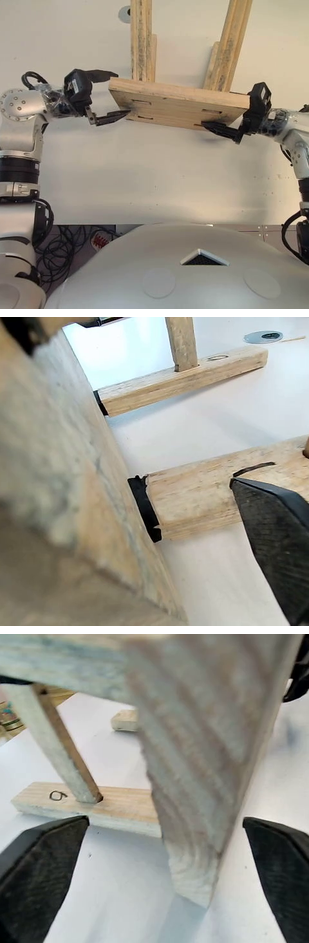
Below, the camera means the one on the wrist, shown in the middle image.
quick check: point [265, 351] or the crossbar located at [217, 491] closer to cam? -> crossbar located at [217, 491]
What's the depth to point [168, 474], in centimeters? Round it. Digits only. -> 12
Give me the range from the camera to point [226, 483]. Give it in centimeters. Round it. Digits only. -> 11
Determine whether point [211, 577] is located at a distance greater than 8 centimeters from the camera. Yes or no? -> yes
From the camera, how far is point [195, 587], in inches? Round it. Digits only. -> 4
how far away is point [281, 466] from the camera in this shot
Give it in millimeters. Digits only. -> 112
